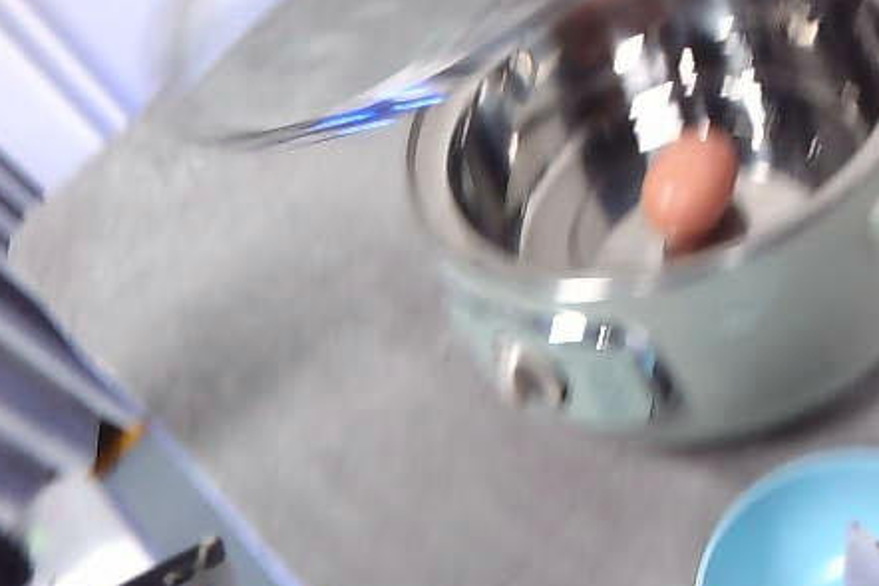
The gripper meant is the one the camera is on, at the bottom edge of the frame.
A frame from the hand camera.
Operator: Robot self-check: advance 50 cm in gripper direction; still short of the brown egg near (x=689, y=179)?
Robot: no
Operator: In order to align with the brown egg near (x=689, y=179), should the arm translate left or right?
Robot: That's right.
